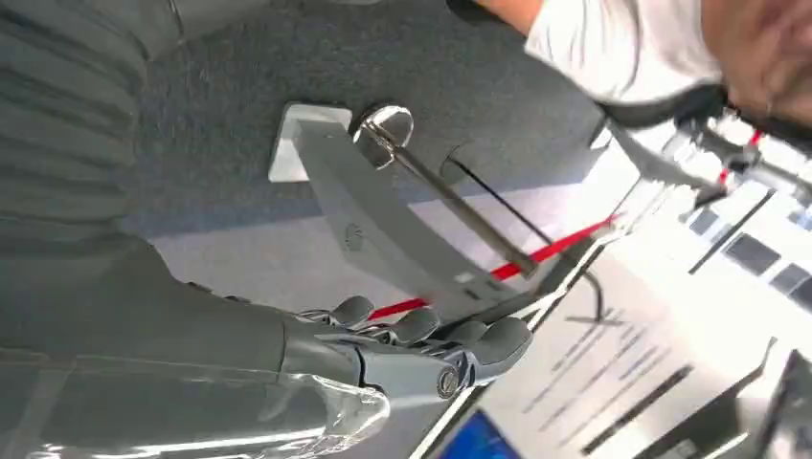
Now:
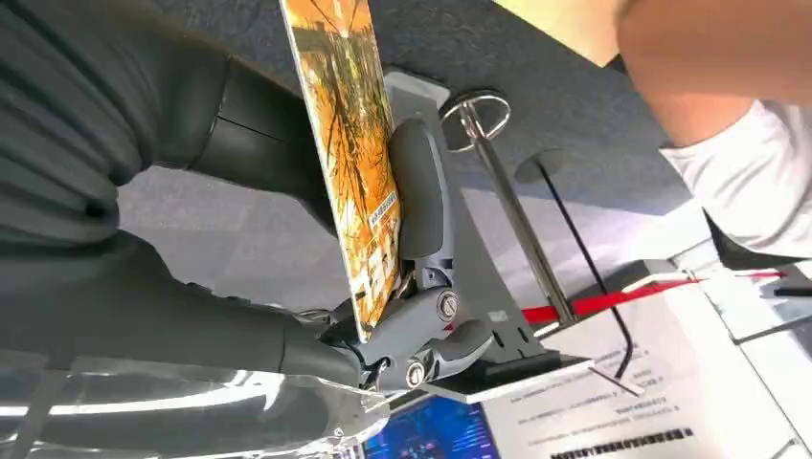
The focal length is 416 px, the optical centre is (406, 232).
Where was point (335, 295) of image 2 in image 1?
hidden
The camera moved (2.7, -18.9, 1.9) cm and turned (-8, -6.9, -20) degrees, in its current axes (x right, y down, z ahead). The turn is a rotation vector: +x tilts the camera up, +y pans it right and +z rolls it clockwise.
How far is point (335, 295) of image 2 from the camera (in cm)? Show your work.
Same point in image 1: hidden, so can't triangulate
Depth by eye ≈ 323.4 cm
